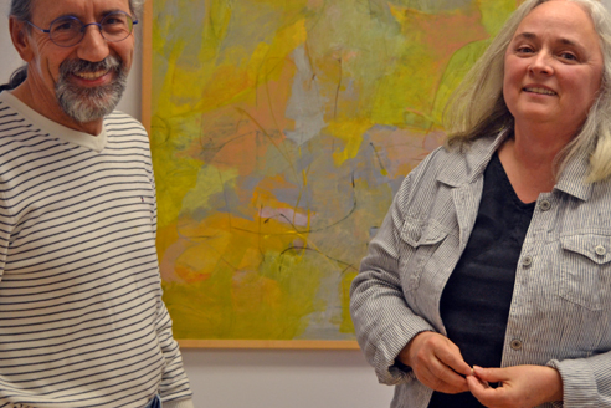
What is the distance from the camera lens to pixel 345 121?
230cm

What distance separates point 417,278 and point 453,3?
47.2 inches

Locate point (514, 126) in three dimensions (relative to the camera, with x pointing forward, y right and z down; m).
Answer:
(1.49, 0.42, -0.16)

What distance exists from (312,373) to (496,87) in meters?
1.20

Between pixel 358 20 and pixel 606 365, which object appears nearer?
pixel 606 365

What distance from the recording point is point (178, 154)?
7.43ft

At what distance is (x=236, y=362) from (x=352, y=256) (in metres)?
0.49

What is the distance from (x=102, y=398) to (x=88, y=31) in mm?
616

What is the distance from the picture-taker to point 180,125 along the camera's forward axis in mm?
2255

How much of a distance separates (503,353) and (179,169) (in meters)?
1.28

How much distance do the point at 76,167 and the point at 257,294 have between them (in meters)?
1.12

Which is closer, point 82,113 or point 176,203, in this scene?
point 82,113

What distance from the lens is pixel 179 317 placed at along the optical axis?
230cm

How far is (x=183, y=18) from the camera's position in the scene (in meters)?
2.23

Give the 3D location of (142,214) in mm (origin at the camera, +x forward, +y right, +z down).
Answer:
(1368, -299, 19)

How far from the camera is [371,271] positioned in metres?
1.51

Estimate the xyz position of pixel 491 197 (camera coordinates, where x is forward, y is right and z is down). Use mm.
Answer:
(1400, 351, -13)

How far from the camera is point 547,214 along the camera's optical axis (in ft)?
4.34

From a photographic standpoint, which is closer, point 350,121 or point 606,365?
point 606,365

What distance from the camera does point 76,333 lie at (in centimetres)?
122

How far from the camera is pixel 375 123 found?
7.57 feet
